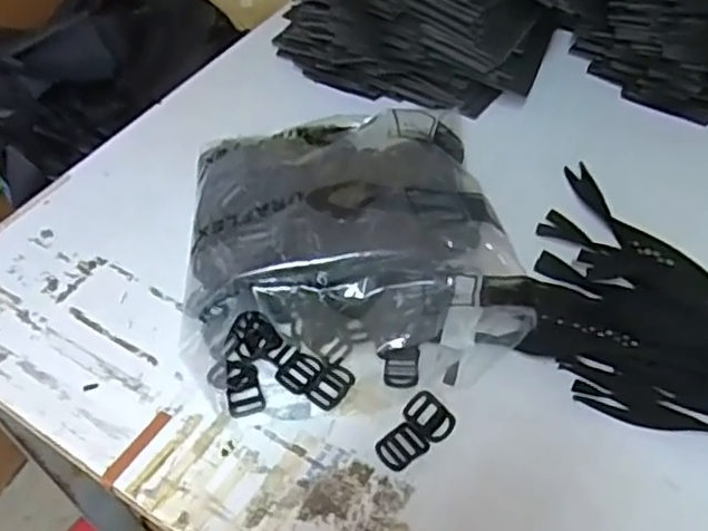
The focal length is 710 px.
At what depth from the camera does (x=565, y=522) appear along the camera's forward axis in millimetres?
468

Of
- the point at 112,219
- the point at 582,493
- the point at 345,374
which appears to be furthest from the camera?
the point at 112,219

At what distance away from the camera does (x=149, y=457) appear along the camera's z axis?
0.503 meters

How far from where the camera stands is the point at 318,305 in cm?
56.1

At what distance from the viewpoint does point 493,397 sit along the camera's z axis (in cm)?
52.4

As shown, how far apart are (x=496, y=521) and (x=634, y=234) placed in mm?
281

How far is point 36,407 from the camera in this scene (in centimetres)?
53.0

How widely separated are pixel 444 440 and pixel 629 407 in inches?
5.37

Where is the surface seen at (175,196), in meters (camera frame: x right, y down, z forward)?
(-0.172, -0.066, 0.681)

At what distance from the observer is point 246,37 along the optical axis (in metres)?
0.814

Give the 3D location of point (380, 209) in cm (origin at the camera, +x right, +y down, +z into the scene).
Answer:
(2.2, -4.5, 57.1)

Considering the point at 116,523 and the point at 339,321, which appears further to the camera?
the point at 116,523

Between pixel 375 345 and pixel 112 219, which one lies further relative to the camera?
pixel 112 219

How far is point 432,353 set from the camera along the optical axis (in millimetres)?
540

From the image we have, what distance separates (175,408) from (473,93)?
0.438 m

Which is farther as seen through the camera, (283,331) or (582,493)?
(283,331)

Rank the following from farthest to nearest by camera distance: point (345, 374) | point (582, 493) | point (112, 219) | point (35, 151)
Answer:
1. point (35, 151)
2. point (112, 219)
3. point (345, 374)
4. point (582, 493)

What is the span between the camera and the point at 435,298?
1.776ft

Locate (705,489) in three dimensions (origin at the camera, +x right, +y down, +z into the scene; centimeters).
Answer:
(23.4, 14.9, 47.1)

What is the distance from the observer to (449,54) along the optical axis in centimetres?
68.3

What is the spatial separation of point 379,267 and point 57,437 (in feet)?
0.885

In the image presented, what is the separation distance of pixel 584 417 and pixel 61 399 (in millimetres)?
389

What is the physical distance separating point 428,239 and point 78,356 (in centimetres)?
29.2
